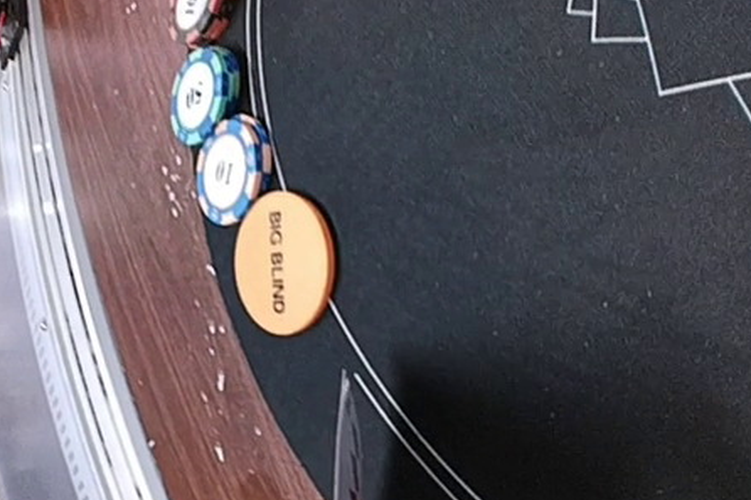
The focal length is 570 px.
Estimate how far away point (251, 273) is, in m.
0.201
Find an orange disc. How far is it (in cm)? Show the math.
Position in the image: (285, 251)
Edges: (285, 192), (285, 335)
Apparent span = 335 - 192 = 143 px
Actual span ≈ 4.8 cm
Distance = focal length · actual span / apparent span = 570 · 4.8 / 143 = 19.1 cm
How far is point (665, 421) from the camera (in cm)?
11.4
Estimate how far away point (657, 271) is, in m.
0.112
